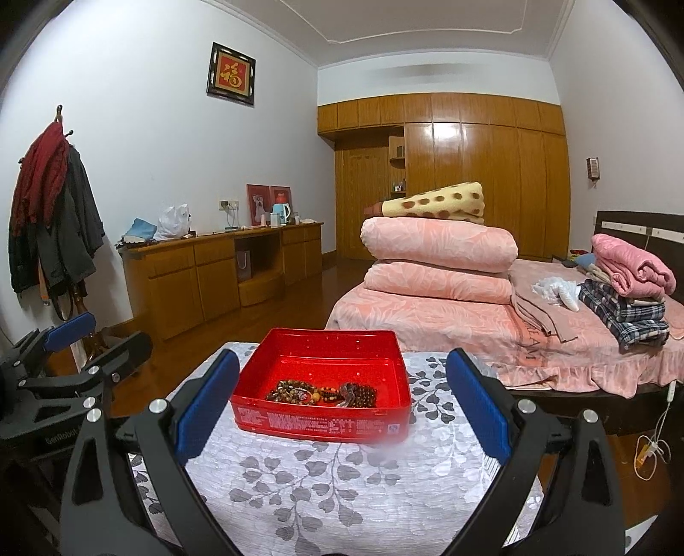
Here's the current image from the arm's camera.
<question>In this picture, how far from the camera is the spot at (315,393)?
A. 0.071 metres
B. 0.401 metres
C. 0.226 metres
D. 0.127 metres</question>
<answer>B</answer>
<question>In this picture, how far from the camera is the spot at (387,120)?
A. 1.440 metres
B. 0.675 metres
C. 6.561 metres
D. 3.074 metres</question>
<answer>D</answer>
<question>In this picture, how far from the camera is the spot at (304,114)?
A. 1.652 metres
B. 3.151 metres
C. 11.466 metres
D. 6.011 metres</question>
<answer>B</answer>
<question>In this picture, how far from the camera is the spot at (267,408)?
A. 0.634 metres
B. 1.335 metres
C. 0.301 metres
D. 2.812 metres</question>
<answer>C</answer>
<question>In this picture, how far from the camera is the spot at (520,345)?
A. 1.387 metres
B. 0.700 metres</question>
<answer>B</answer>
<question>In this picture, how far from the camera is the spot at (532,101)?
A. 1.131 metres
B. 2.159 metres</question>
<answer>B</answer>
